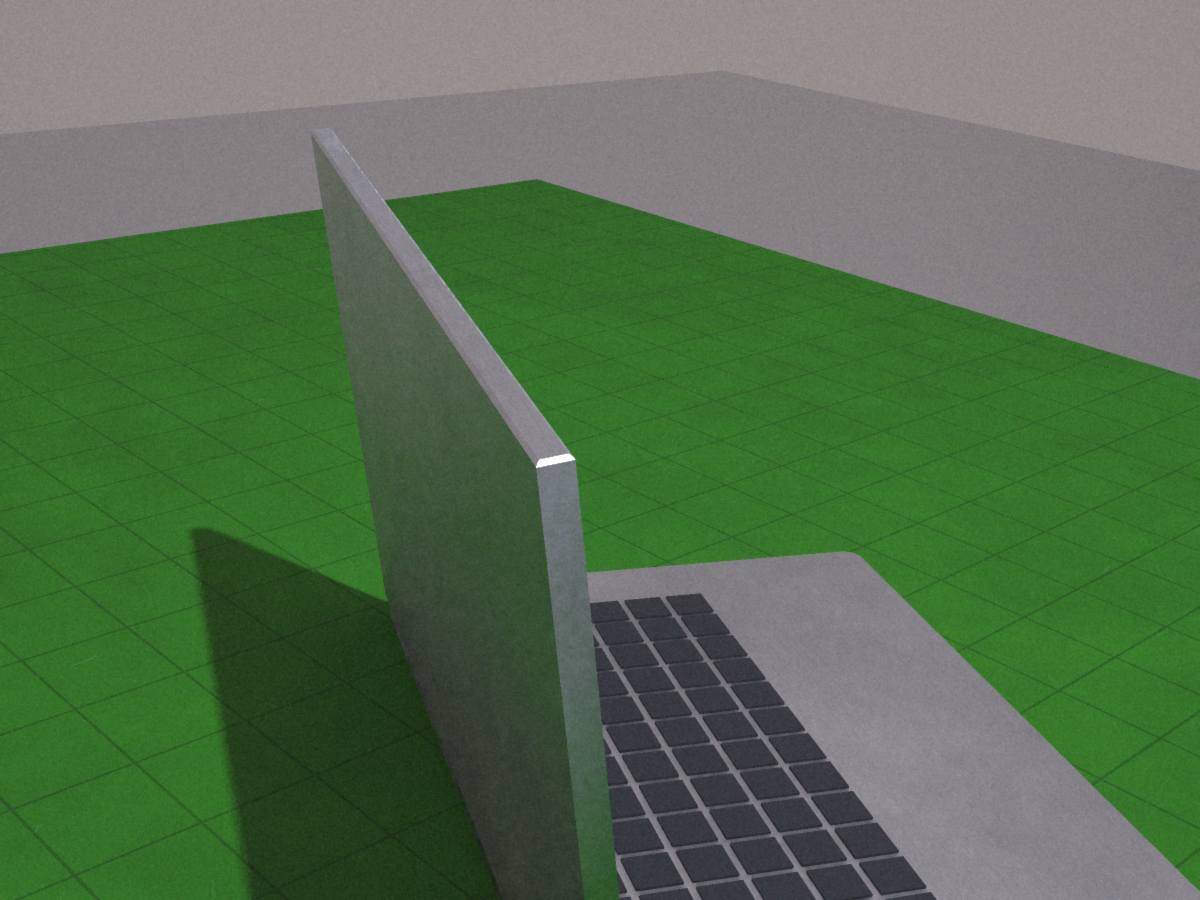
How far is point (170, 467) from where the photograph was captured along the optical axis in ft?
2.65

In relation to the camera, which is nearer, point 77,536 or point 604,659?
point 604,659

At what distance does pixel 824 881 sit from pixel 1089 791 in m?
0.12

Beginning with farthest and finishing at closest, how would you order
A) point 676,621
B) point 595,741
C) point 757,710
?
point 676,621 > point 757,710 > point 595,741

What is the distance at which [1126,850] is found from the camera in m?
0.53

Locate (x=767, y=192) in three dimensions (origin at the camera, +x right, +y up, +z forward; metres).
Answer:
(0.469, 0.720, 4.411)

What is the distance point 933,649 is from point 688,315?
497mm

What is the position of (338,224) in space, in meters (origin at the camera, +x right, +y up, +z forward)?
(-0.093, 0.081, 0.563)

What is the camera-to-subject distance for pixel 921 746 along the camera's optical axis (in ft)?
1.92

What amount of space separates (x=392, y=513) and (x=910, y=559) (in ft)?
0.95

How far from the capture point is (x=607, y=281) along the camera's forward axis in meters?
1.18

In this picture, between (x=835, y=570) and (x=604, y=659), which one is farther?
(x=835, y=570)

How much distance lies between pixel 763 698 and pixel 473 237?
73.7cm

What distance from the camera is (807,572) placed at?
2.345 ft

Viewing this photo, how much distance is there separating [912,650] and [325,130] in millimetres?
314

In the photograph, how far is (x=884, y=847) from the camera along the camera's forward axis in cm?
52.4

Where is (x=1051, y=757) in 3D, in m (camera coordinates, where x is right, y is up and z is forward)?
(0.167, -0.114, 0.583)

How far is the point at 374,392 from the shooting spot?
1.836ft

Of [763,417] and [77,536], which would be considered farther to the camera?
[763,417]

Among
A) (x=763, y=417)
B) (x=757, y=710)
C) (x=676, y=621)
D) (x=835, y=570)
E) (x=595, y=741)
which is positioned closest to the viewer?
(x=595, y=741)

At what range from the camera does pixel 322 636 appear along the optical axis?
657mm

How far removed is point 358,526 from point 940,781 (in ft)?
1.04

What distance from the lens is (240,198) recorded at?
3.96 metres
